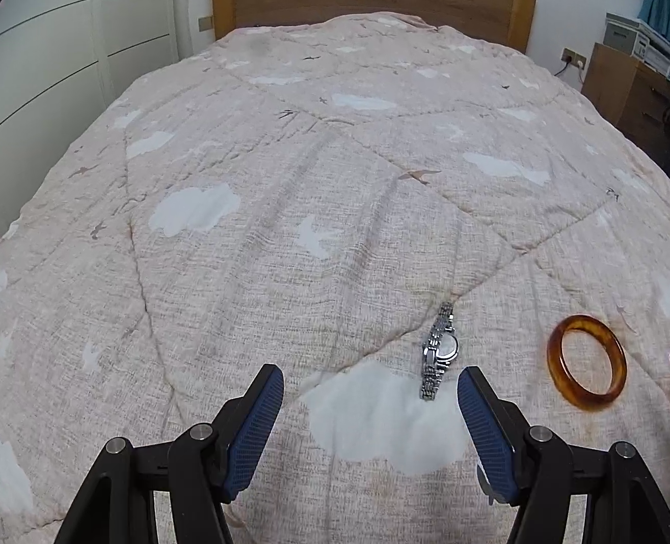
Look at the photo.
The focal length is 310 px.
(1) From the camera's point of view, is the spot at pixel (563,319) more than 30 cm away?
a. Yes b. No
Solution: b. No
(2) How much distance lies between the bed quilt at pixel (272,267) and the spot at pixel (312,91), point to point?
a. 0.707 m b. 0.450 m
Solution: b. 0.450 m
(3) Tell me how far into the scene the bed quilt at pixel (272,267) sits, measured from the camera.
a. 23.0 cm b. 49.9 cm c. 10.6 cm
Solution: a. 23.0 cm
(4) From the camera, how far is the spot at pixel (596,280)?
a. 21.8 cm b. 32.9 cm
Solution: a. 21.8 cm
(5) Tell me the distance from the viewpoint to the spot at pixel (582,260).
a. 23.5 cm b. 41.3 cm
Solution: a. 23.5 cm
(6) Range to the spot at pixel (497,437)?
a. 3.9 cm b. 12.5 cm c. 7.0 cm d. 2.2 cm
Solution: c. 7.0 cm
